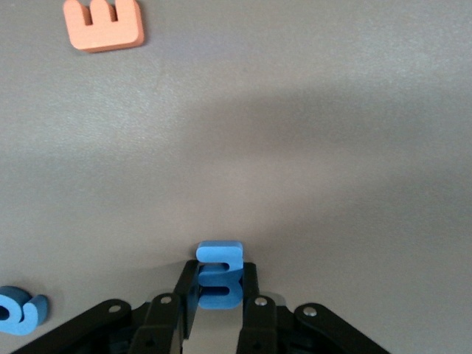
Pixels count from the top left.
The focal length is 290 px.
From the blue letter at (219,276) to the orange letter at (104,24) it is 130 millimetres.
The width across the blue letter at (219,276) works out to 23 millimetres.
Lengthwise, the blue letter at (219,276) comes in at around 36 millimetres.
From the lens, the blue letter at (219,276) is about 147 millimetres away.
